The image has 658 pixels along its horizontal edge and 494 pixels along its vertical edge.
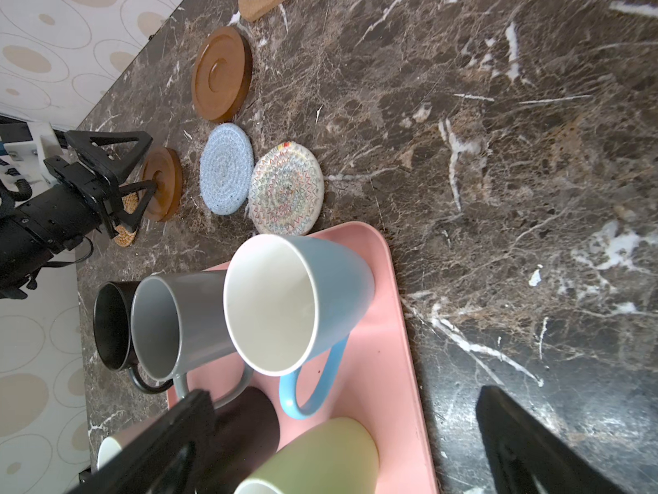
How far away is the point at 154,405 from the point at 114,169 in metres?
0.357

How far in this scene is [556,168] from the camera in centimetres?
17.7

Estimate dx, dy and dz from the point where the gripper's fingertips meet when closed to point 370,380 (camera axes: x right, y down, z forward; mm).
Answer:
(34, 64, 155)

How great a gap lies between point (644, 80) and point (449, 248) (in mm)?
146

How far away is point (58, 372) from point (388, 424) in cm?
77.9

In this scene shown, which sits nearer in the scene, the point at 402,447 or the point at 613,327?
the point at 613,327

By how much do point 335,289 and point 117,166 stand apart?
1.004ft

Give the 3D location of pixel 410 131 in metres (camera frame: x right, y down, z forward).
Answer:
(0.070, -0.092, 0.233)

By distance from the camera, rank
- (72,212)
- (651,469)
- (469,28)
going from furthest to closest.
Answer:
(72,212) → (469,28) → (651,469)

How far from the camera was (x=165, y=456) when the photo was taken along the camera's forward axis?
7.4 centimetres

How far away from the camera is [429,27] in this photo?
8.82 inches

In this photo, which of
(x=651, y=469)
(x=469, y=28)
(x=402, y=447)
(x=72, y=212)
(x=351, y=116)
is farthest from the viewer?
(x=72, y=212)

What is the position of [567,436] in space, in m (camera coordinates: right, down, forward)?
(0.158, 0.117, 0.174)

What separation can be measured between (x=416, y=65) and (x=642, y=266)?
8.12 inches

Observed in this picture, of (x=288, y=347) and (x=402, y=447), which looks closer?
(x=288, y=347)

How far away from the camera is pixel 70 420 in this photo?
2.141 ft

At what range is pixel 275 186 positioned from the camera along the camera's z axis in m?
0.313

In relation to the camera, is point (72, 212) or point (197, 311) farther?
point (72, 212)

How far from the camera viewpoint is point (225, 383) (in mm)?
365

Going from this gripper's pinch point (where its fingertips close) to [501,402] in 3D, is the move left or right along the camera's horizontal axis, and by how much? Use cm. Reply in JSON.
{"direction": "right", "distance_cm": 4.7}

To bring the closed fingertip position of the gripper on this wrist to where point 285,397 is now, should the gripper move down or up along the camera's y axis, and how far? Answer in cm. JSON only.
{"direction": "down", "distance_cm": 4.0}

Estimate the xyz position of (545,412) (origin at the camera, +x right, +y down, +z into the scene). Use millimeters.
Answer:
(148, 106, 181)

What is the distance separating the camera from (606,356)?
163 mm

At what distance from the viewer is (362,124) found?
0.849 feet

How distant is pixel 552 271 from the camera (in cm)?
17.8

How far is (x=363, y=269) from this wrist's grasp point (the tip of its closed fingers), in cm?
14.3

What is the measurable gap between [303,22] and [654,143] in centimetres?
31.3
